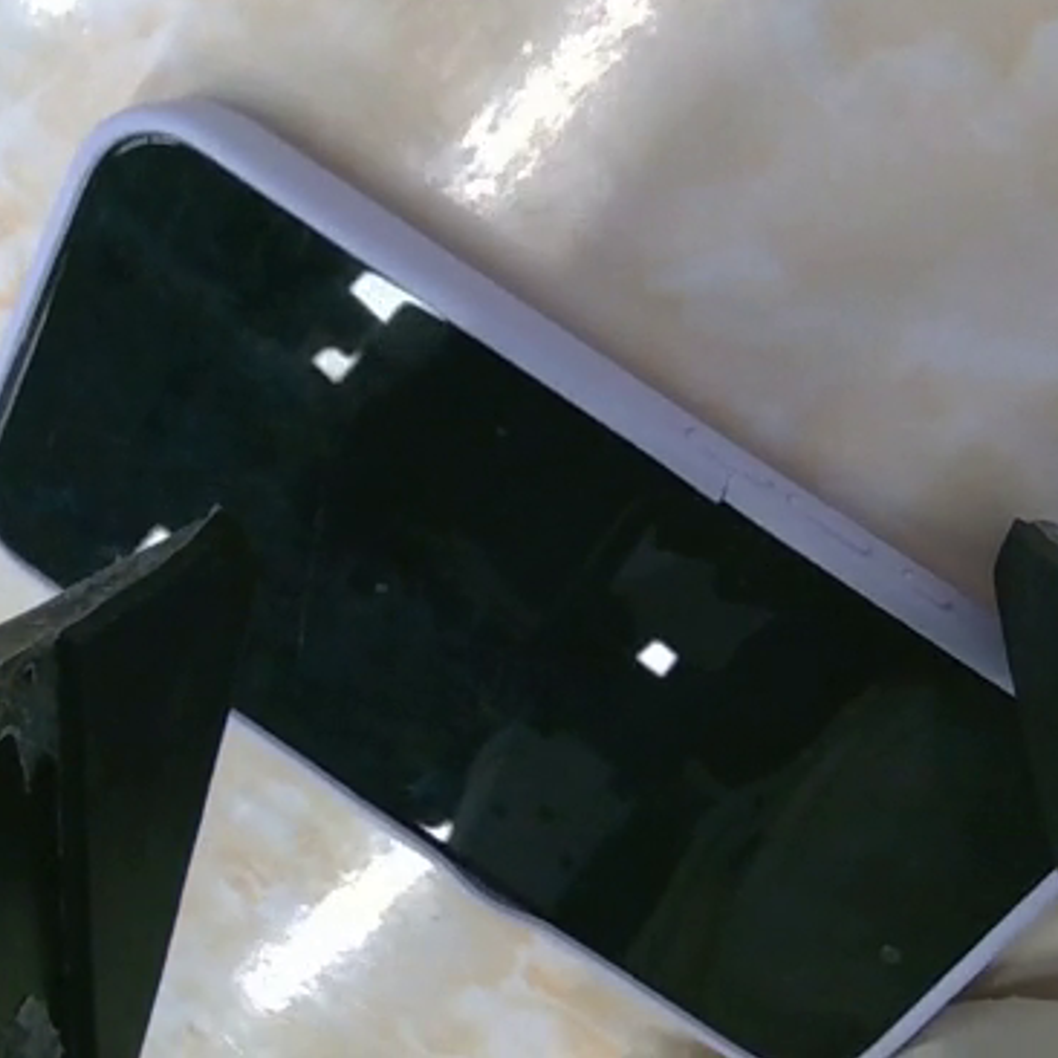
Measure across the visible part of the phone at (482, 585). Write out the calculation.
Physical size ≈ 15.5 cm
Opposite edges: (30, 282), (1010, 938)
Size in pixels = sqrt((1010 - 30)^2 + (938 - 282)^2) = 1179 px
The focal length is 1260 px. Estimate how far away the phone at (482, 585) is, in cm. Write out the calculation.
Distance = focal length * physical size / size in pixels = 1260 * 15.5 / 1179 = 16.6 cm
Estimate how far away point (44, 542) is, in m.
0.179
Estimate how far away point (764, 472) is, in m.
0.156
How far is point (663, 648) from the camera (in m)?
0.161
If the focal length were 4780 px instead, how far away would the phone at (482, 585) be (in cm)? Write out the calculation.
Distance = focal length * physical size / size in pixels = 4780 * 15.5 / 1179 = 62.8 cm
